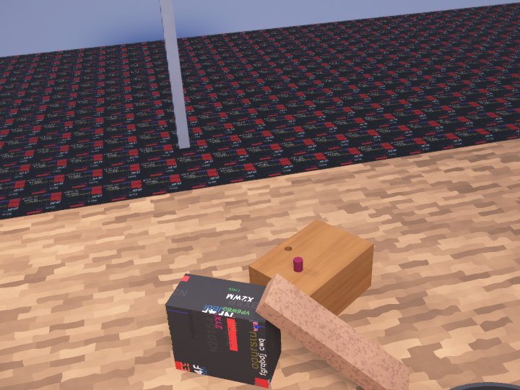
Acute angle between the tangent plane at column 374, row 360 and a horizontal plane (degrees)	36 degrees
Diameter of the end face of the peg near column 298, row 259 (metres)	0.010 m
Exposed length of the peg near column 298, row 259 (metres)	0.013 m
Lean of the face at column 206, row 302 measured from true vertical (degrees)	90 degrees
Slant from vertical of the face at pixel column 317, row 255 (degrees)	90 degrees
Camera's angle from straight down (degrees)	60 degrees
